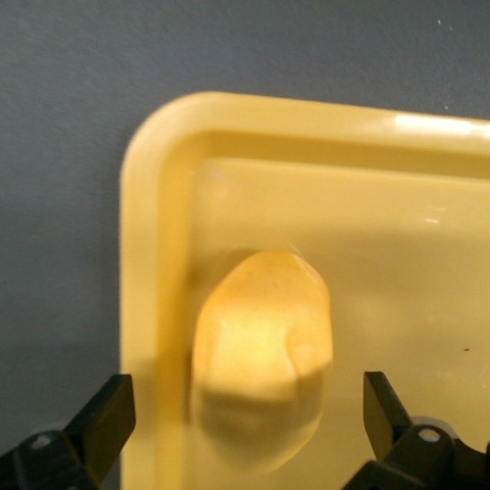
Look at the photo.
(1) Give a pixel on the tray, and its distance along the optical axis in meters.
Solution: 435,236, 0.200 meters
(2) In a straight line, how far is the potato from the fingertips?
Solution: That's about 0.021 meters.
